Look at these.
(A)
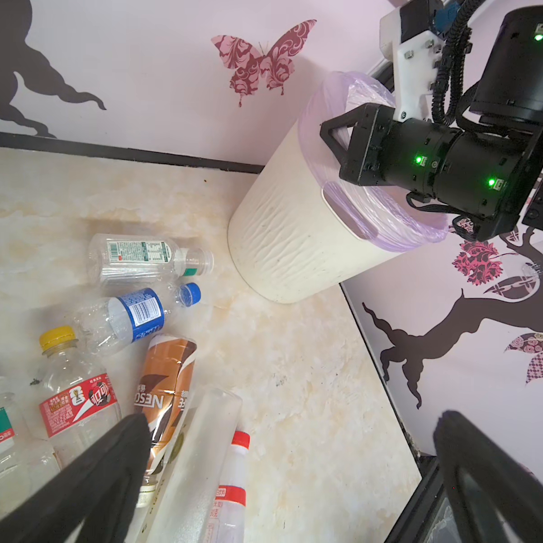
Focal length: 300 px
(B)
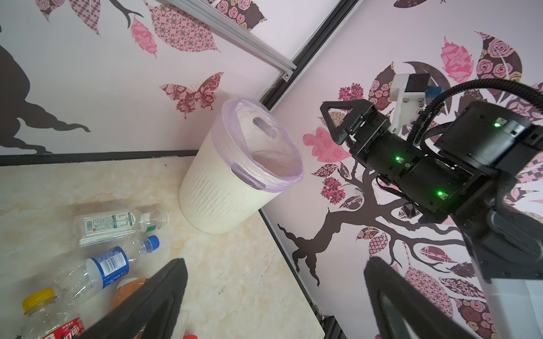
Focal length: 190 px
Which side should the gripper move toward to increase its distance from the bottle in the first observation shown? right
